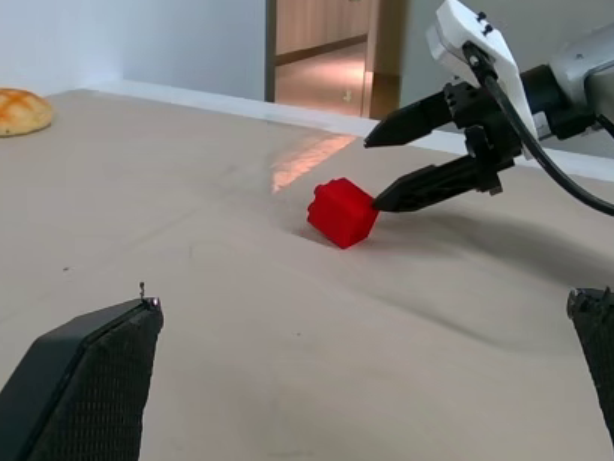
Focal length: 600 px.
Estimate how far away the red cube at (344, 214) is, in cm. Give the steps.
True span ≈ 4.8 cm
Endpoints: (314, 192), (369, 232)
Span in the image = √((369 − 314)² + (232 − 192)²) = 68 px
Depth = focal length × true span / span in the image = 600 × 4.8 / 68 = 42.4 cm
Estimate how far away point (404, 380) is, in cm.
29.1
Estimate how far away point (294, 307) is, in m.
0.346
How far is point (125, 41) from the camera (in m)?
0.879
